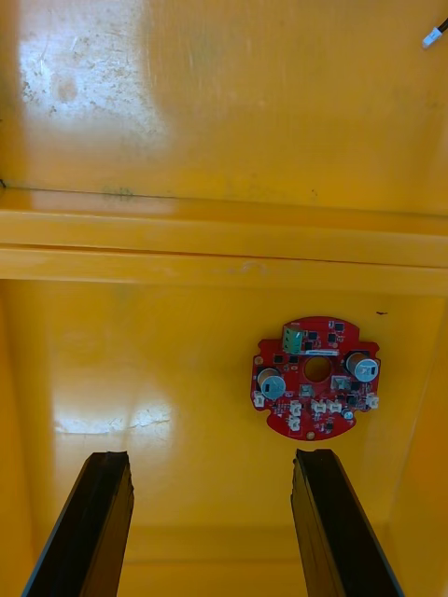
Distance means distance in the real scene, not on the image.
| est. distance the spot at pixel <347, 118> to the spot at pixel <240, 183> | 73 millimetres |
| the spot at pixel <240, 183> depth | 222 millimetres |
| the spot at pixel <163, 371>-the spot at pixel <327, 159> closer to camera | the spot at pixel <327, 159> |
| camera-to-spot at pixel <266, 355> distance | 250 millimetres |
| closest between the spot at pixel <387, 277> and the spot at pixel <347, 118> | the spot at pixel <387, 277> |
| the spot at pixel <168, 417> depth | 269 millimetres |
